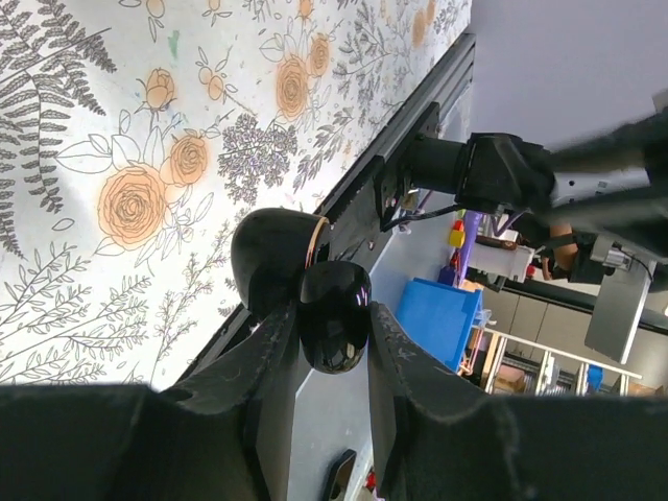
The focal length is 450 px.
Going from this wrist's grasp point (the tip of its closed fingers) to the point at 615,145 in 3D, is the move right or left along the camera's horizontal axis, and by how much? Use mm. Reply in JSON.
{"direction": "right", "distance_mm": 93}

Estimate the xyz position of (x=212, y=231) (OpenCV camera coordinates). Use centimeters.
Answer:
(-7.4, -1.2, 27.3)

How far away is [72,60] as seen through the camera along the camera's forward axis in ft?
0.574

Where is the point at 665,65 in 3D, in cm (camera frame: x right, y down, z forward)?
(47.4, -26.5, 63.3)

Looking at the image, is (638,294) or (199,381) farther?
(638,294)

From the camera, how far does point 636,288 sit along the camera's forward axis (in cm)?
99.3

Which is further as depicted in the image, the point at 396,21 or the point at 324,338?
the point at 396,21

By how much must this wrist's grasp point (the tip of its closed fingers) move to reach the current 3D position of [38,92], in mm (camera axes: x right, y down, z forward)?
(-109, -79, 18)

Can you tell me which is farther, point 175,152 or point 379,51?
point 379,51

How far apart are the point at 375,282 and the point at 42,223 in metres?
0.429

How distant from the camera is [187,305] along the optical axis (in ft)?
0.881

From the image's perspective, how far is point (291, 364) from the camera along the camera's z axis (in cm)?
11.9

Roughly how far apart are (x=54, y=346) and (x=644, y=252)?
0.253 meters

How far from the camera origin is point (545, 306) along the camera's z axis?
4.868m

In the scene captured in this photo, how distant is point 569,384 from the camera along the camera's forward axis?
13.542ft

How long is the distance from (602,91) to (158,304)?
73.7 cm

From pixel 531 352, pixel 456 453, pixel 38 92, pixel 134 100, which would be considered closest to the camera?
pixel 456 453

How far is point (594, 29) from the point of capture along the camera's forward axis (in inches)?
25.43

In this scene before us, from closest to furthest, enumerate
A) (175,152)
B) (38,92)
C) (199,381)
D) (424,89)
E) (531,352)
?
1. (199,381)
2. (38,92)
3. (175,152)
4. (424,89)
5. (531,352)

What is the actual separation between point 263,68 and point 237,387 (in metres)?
0.245

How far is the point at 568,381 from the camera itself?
4.170 meters

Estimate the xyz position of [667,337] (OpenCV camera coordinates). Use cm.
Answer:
(364.5, 95.3, 480.7)

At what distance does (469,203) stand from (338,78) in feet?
0.726

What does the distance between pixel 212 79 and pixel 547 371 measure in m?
4.641

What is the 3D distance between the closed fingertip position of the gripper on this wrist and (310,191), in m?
0.231

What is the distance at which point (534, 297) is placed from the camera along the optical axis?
16.054 ft

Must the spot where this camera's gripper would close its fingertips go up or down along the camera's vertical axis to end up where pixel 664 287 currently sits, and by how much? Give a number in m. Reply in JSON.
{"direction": "down", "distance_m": 0.061}
